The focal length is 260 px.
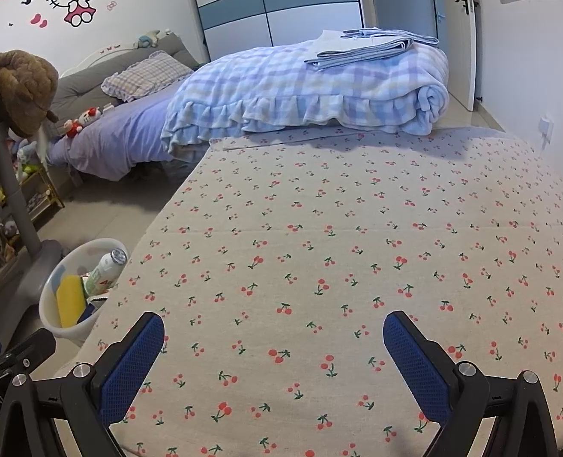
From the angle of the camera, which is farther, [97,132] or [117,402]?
[97,132]

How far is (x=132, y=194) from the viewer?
1.159m

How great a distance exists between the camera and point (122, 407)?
0.196 feet

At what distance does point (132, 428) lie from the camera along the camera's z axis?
0.480 ft

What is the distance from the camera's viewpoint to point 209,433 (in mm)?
149

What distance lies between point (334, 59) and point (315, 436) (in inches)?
21.88

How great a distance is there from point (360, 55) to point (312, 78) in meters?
0.107

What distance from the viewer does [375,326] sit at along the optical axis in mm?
203

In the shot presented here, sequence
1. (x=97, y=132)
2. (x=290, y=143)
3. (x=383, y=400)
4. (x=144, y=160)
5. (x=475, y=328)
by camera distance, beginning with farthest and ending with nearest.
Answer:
1. (x=97, y=132)
2. (x=144, y=160)
3. (x=290, y=143)
4. (x=475, y=328)
5. (x=383, y=400)

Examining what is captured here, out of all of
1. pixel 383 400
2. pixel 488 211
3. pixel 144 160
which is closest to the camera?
pixel 383 400

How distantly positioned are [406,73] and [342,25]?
6.773 ft

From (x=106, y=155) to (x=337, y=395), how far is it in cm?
122.8

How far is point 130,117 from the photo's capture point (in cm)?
82.6

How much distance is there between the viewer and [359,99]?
1.383 ft

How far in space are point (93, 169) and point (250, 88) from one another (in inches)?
41.69

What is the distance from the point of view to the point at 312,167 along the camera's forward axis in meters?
0.419

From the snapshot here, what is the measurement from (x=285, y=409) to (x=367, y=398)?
0.202 ft

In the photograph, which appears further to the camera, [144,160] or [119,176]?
[119,176]

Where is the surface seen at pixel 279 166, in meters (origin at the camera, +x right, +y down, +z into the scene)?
(-0.003, -0.105, 0.438)

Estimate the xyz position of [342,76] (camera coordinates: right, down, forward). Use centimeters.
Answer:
(11.5, -28.3, 42.4)

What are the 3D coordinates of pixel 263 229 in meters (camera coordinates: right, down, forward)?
(-0.022, 0.001, 0.321)

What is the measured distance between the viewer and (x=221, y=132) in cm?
57.3

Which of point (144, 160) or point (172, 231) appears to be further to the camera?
point (144, 160)
